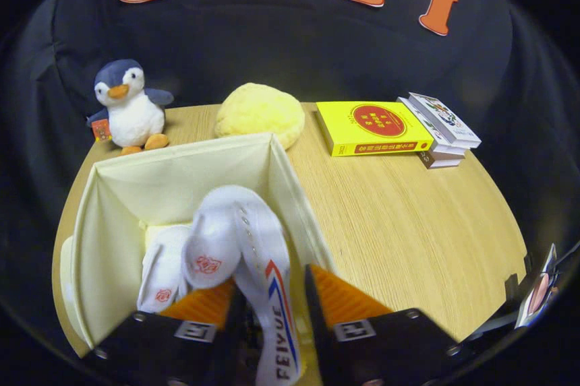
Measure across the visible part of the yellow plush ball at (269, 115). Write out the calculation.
True span ≈ 15.2 cm
Edges: (220, 106), (304, 122)
Apparent span = sqrt((304 - 220)^2 + (122 - 106)^2) = 86 px
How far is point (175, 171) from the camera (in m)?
0.21
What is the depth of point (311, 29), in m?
0.45
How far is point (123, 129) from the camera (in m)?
0.34
